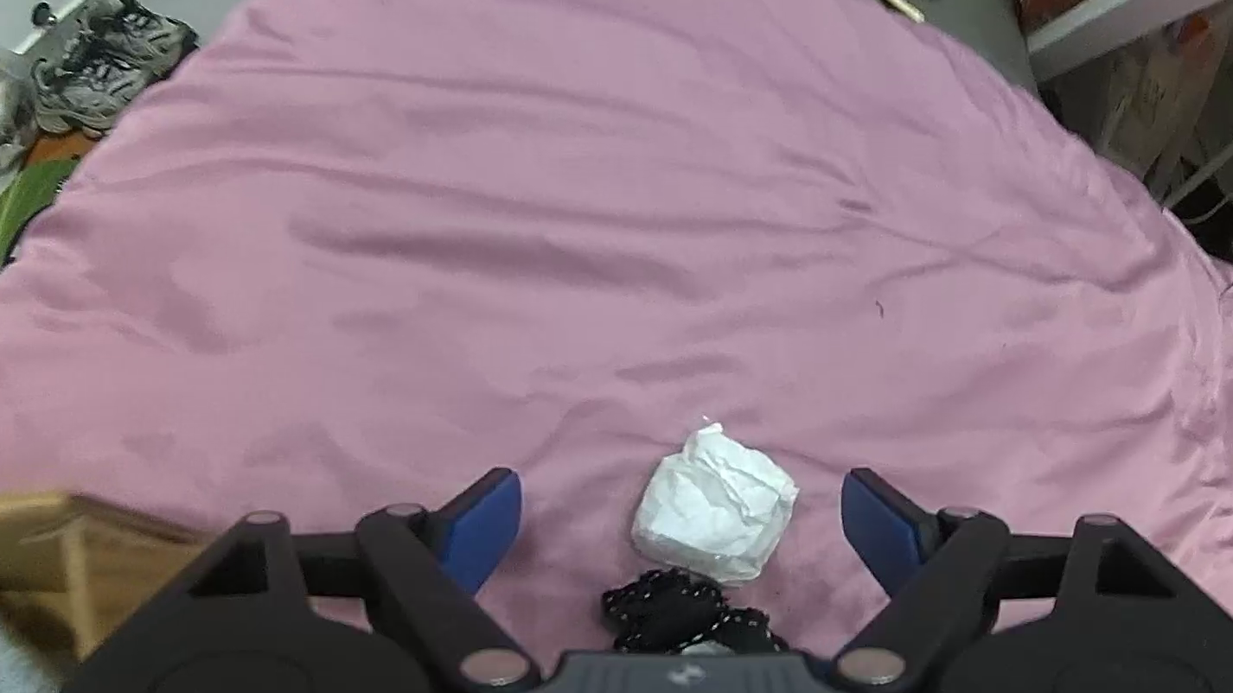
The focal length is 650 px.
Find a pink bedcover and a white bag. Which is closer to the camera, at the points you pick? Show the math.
Pink bedcover: pixel (554, 172), depth ≈ 25.5 cm
White bag: pixel (713, 511), depth ≈ 18.4 cm
Compare the depths: 18.4 < 25.5
Closer to the camera: white bag
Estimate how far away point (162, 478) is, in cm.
15.6
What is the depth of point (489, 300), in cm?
22.5
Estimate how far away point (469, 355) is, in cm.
21.4
